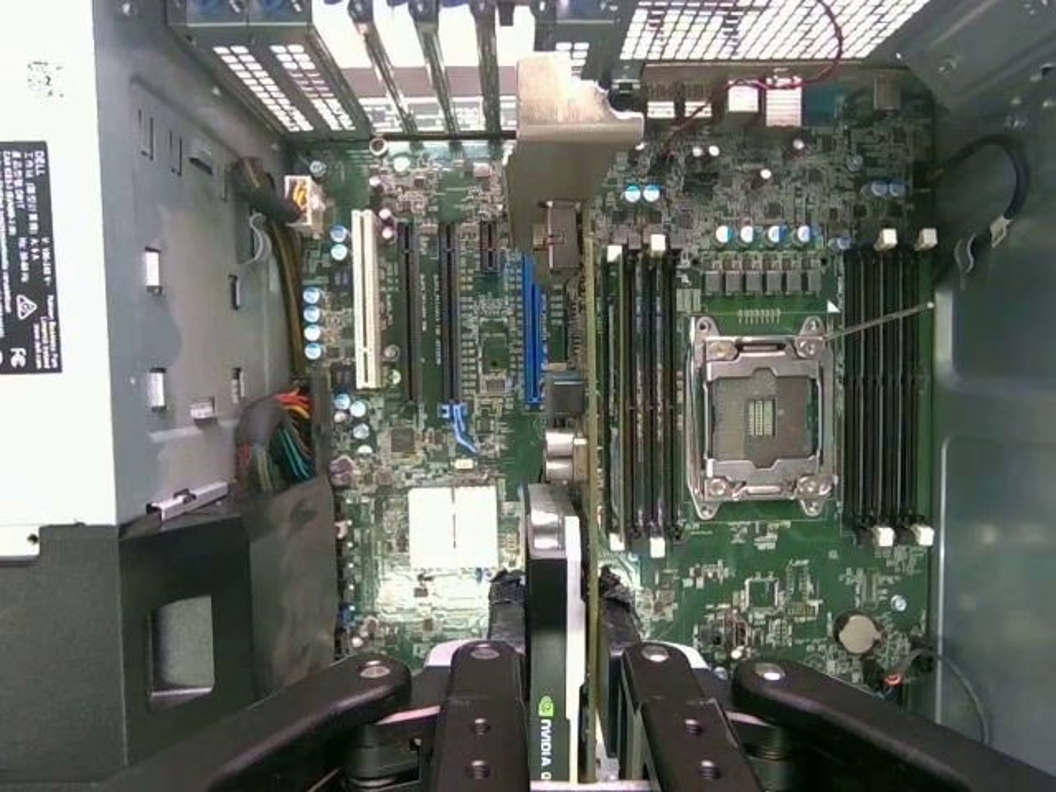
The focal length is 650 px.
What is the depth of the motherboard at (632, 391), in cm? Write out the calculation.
True size ≈ 30.3 cm
Endpoints: (333, 396), (929, 388)
Size in the image = √((929 − 333)² + (396 − 388)²) = 596 px
Depth = focal length × true size / size in the image = 650 × 30.3 / 596 = 33.0 cm
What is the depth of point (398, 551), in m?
0.332
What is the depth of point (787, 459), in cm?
32.9
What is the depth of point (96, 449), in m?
0.183
